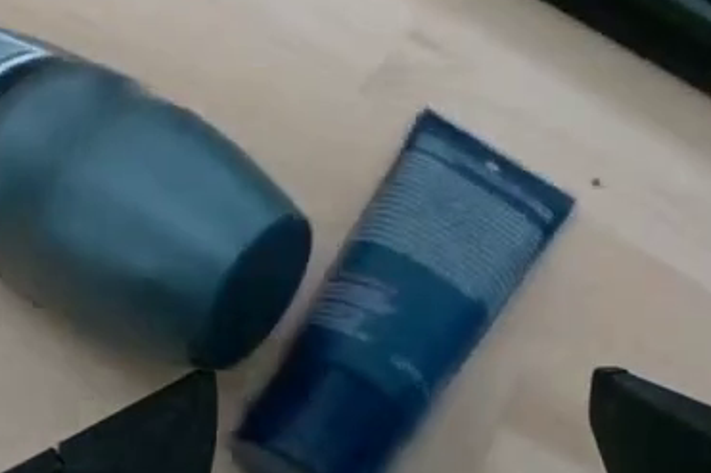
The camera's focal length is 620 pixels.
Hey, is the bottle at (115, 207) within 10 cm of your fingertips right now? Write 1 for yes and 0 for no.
1

